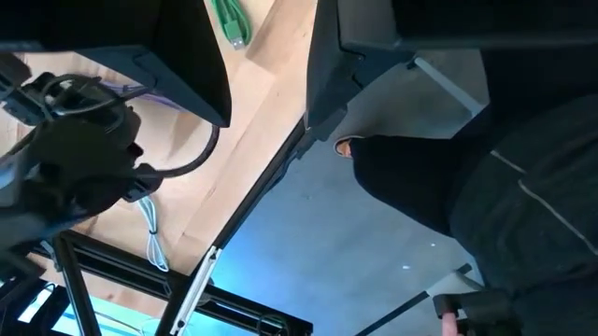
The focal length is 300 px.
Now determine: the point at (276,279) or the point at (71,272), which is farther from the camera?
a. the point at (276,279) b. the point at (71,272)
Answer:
a
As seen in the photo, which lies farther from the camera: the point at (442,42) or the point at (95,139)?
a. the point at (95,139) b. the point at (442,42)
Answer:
a
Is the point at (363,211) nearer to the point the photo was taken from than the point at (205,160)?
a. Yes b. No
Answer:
b
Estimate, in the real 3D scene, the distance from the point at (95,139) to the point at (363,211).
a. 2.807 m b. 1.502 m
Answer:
b
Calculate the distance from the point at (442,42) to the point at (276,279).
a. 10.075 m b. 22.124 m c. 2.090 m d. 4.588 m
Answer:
c
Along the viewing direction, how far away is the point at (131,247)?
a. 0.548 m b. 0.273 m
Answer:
a
